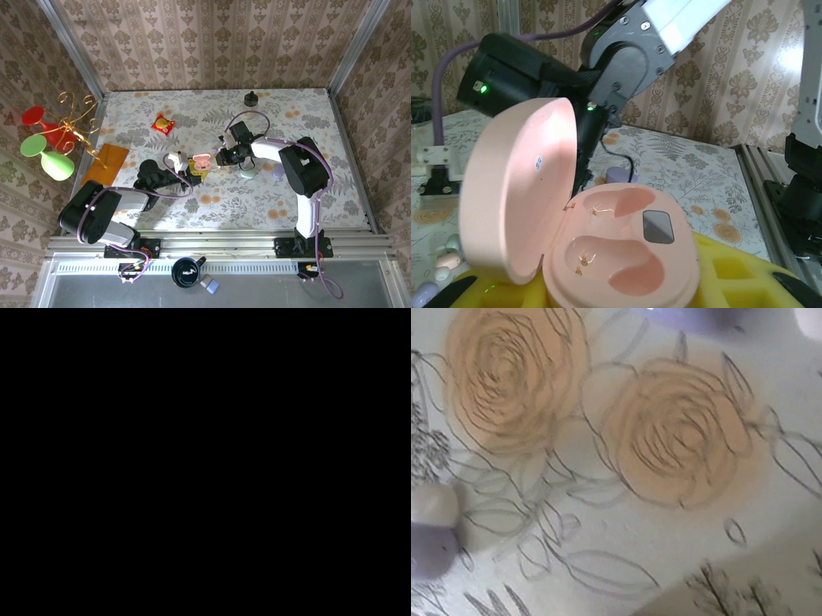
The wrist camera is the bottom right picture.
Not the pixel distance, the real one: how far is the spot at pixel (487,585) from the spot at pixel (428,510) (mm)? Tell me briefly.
Straight line: 23 mm.

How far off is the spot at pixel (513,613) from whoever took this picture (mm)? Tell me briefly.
113 mm or so.

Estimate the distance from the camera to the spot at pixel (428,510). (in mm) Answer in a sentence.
It's roughly 110 mm from the lens.

